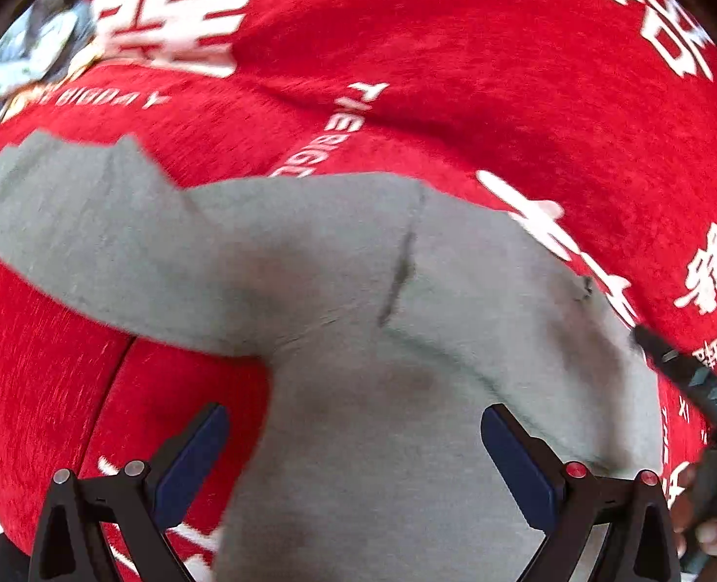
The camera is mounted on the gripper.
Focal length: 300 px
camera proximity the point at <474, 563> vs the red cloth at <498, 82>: the point at <474, 563>
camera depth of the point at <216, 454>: 8.9cm
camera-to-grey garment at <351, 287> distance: 16.6cm
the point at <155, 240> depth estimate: 14.4cm
